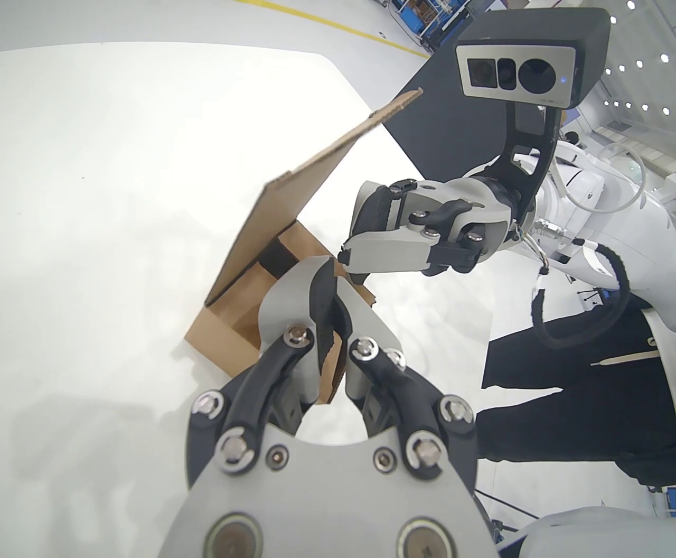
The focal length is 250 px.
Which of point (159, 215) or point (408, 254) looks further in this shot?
point (159, 215)

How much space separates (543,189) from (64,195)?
360mm

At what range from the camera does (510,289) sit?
2.563m

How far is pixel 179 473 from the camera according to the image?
0.487 feet

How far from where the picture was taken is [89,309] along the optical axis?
15.2cm

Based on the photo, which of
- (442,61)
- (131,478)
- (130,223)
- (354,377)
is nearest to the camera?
(354,377)

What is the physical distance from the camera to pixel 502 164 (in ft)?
0.617

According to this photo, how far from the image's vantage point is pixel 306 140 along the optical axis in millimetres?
344

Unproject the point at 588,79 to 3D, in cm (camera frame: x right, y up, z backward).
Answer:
(12.2, 9.6, -10.3)

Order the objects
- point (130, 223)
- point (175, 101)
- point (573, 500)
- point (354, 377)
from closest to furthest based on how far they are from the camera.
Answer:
point (354, 377)
point (130, 223)
point (175, 101)
point (573, 500)

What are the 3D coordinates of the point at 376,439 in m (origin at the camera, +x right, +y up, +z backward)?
(0.011, -0.039, -0.061)

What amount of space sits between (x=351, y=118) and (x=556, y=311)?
159.65 inches

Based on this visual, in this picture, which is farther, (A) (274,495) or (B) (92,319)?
(B) (92,319)

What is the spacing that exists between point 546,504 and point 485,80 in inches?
107.37

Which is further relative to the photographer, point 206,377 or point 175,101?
point 175,101

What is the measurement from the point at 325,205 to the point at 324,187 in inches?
1.15

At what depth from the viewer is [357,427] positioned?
229 mm

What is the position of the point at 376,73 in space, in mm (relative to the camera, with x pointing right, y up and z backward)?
(506, 2278, -2652)

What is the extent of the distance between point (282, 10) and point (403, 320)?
2923mm

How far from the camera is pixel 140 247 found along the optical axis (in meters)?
0.183

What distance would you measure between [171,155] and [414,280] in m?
0.326

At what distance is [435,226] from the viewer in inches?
5.65

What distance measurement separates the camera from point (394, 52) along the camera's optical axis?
3.512 metres
